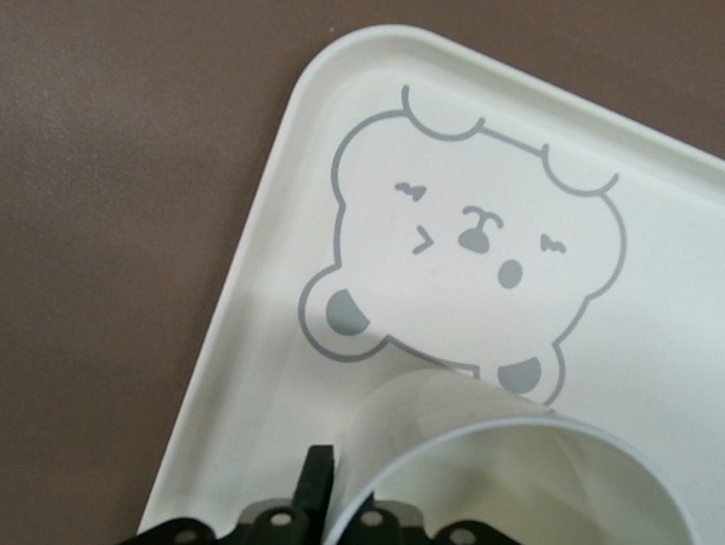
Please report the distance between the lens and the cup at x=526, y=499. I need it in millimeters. 177 mm
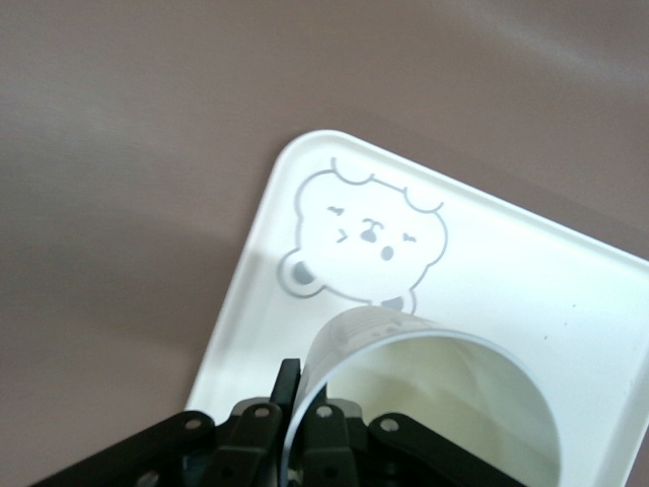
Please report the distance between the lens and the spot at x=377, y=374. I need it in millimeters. 189 mm
